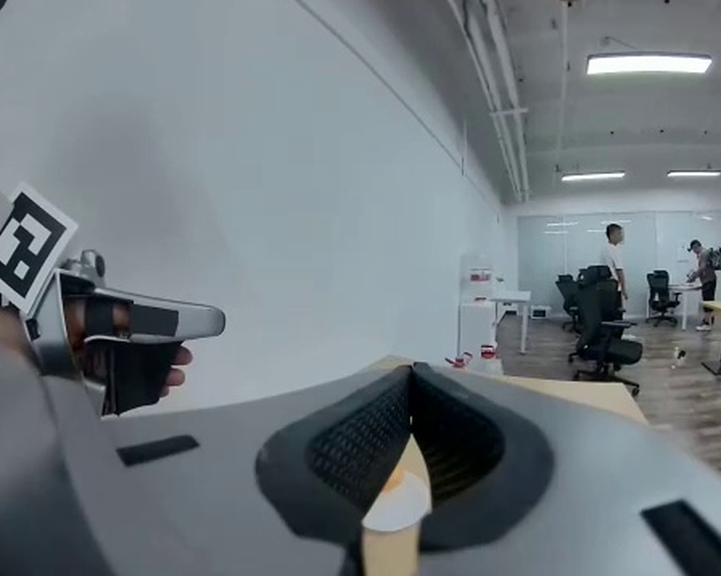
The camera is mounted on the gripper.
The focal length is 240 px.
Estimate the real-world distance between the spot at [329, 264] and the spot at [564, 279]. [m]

4.218 m

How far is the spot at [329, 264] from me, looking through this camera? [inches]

32.8 in

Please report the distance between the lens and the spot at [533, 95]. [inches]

78.9 in

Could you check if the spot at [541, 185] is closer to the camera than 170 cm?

no

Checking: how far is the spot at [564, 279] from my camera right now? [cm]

320.1 cm

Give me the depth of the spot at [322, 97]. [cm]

68.8 cm

